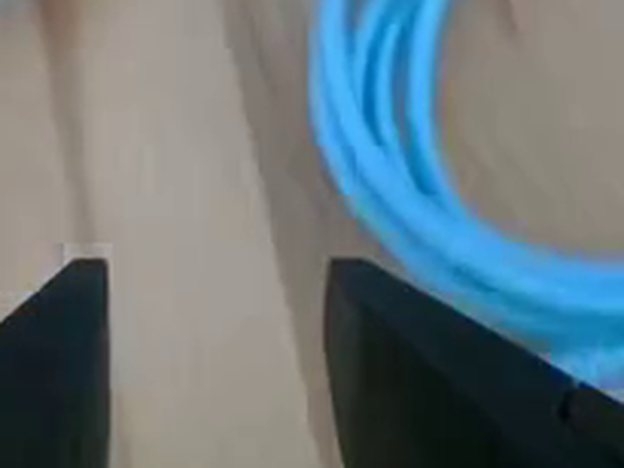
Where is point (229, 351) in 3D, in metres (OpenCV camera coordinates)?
(-0.020, 0.027, 0.232)

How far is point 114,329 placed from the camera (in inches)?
9.01

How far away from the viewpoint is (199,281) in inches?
9.22

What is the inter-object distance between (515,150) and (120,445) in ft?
0.385

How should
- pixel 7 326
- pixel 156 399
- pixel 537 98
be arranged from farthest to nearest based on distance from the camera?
pixel 537 98, pixel 156 399, pixel 7 326

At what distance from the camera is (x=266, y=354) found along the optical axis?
0.233 meters

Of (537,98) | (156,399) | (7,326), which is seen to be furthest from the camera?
(537,98)

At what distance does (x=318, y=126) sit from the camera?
0.780ft

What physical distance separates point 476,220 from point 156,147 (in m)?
0.077

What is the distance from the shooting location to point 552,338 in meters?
0.237

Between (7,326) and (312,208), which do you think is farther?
(312,208)

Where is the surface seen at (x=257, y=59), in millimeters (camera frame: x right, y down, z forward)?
(-14, -44, 248)

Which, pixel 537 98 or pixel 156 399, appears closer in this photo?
pixel 156 399

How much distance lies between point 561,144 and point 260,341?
8.8 centimetres

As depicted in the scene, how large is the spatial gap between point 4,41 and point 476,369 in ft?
0.625

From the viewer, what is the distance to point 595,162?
253 mm

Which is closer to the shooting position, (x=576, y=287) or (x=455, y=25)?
(x=576, y=287)

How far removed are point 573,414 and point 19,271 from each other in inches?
6.90

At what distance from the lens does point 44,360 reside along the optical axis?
79 mm

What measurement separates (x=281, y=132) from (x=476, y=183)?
48 millimetres

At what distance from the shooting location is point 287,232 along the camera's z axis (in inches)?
9.43

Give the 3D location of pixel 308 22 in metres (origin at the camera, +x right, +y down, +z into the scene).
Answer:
(-0.001, -0.054, 0.252)

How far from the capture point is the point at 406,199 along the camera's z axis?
23.1 cm
